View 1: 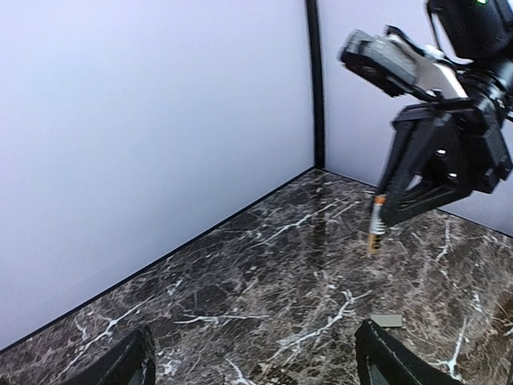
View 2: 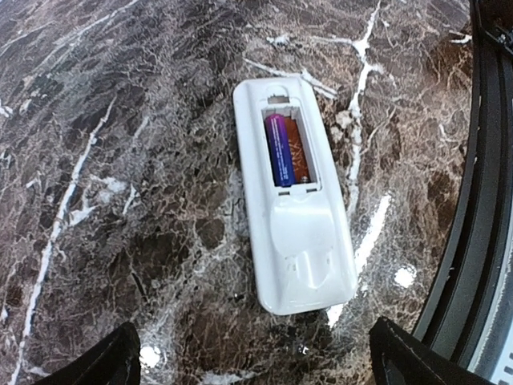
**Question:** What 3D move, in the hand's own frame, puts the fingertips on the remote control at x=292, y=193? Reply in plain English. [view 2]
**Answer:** 1.8 cm to the right, 3.5 cm up and 5.5 cm forward in the gripper frame.

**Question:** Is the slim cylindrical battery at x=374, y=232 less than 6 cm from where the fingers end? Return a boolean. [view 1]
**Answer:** False

